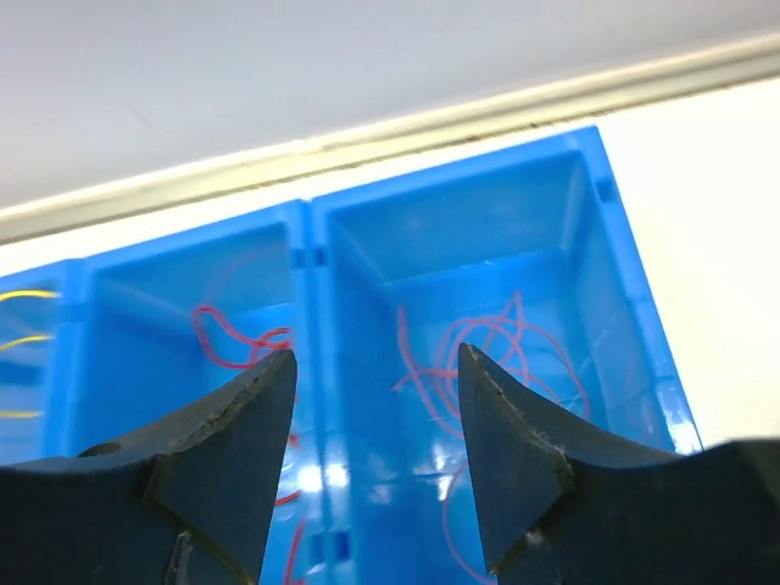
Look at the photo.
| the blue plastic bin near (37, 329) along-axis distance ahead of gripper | 0.132 m. |
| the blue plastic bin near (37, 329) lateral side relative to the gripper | Left. |
